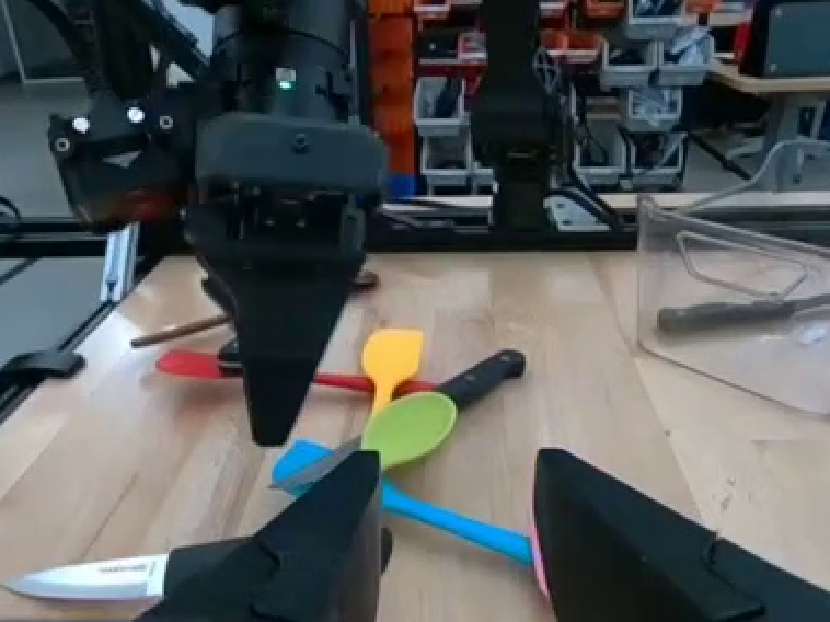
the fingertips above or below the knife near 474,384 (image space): below
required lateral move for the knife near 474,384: right
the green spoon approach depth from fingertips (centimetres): 25.0
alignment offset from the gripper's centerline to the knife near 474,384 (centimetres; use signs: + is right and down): 4.2, 11.9
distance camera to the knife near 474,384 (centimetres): 44.8
